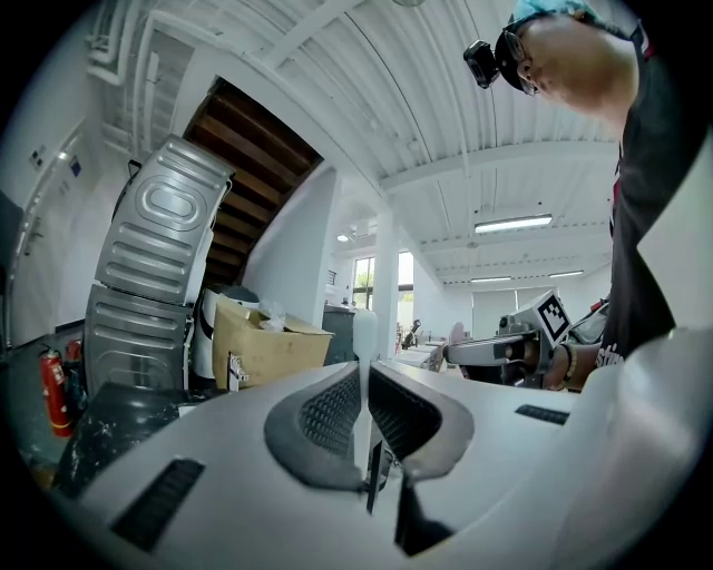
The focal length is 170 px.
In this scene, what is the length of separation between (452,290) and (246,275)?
18.962ft

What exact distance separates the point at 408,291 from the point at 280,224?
3461 millimetres

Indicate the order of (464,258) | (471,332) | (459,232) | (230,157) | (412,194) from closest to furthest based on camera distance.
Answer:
(230,157)
(412,194)
(459,232)
(464,258)
(471,332)

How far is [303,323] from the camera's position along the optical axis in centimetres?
113.5

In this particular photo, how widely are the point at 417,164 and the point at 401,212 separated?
2.636 feet

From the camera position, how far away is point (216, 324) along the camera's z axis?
77.4cm

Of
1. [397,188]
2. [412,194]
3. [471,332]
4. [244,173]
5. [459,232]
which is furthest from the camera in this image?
[471,332]

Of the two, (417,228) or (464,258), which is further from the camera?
(464,258)

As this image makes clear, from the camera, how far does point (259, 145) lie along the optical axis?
47.99 inches

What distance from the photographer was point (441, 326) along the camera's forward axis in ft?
16.960

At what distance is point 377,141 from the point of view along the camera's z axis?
145.7cm

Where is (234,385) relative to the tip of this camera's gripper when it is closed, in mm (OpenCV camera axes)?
(-487, 353, 396)

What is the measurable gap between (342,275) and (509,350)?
380.5cm

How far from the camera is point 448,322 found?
16.847ft

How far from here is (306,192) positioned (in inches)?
71.32

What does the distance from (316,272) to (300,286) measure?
0.711 ft

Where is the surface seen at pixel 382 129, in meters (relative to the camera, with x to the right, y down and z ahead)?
(0.244, -1.497, 1.313)

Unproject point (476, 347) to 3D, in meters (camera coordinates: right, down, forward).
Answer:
(0.153, 0.086, 0.183)

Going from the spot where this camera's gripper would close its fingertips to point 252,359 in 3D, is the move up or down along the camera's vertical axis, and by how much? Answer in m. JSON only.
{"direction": "down", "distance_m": 0.292}

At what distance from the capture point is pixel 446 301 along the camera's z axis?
5313 mm

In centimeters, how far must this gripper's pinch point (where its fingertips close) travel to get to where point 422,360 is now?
217.6

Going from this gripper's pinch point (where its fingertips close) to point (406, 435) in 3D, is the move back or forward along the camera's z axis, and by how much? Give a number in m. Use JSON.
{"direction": "back", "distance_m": 0.045}

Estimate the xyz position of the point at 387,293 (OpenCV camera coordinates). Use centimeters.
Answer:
(33.6, 13.5, 190.7)

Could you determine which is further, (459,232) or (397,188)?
(459,232)

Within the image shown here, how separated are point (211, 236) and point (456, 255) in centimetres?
445.5

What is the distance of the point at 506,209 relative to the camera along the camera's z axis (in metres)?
2.012

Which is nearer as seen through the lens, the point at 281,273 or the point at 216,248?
the point at 281,273
